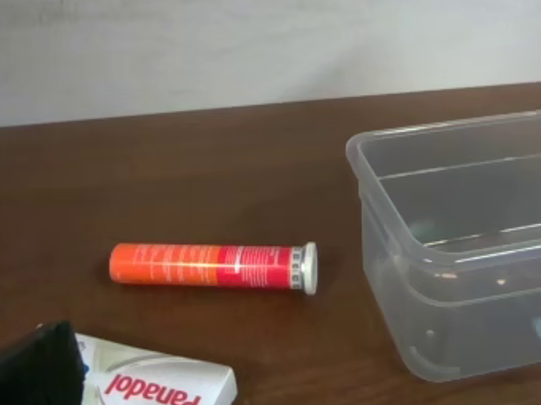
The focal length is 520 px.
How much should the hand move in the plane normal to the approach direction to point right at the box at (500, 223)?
To center the box at (500, 223) on the tool axis, the gripper moves 5.0 in to the right and 5.6 in down.
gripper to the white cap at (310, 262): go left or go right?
Left, judging by the image.
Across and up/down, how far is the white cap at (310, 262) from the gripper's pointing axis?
It's 0.6 in to the left and 5.2 in down.
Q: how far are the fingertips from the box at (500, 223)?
Close to 12.9 in.
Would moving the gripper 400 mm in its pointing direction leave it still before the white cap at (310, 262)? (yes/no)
No.
